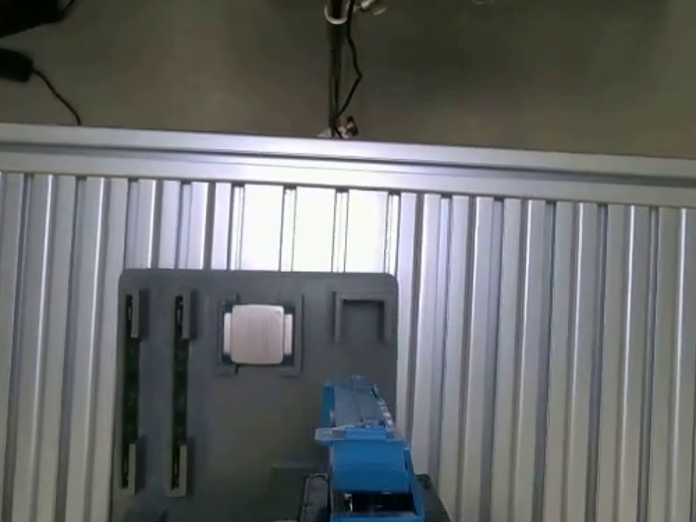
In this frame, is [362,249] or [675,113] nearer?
[362,249]

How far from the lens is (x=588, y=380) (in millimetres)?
418

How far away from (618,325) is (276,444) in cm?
27.3

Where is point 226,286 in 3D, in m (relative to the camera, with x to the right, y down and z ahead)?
(-0.090, 0.019, 0.401)

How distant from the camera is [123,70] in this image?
125.8 centimetres

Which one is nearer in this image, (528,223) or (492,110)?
(528,223)

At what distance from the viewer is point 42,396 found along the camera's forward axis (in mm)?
397

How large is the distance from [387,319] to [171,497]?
0.203 metres

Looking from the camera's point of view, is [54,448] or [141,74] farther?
[141,74]

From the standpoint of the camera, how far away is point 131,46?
49.74 inches

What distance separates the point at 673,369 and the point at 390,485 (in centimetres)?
38.0

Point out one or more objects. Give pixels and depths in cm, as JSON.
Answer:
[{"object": "chip", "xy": [258, 333], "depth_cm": 38.5}, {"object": "ribbed aluminium counter", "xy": [575, 355], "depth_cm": 42.0}]

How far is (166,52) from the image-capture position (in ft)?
4.160

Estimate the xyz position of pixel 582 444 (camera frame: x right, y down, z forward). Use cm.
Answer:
(17.6, 13.8, 41.4)

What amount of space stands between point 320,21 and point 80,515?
1181 millimetres

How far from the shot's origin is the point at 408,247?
418mm

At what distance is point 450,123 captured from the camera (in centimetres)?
128.9

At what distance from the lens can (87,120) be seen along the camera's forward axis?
1.245m
